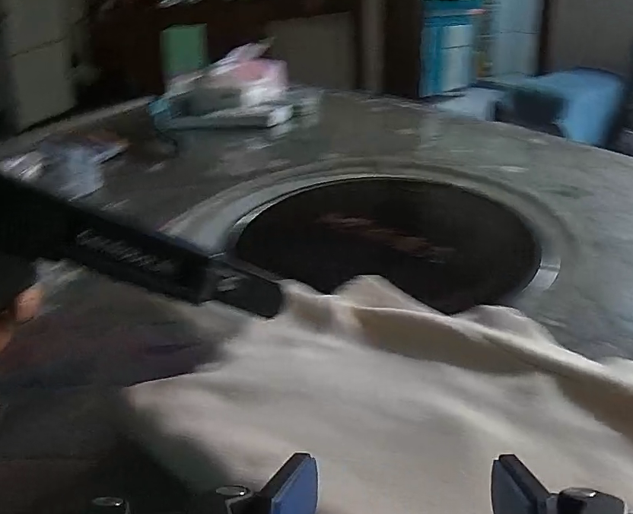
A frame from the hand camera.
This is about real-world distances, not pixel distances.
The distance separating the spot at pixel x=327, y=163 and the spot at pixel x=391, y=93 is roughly 2.3 meters.
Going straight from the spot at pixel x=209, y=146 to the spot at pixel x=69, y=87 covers 4.2 meters.
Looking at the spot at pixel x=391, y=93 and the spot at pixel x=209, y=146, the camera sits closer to the spot at pixel x=209, y=146.
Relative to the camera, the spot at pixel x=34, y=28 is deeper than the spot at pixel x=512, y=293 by 3.4 meters.
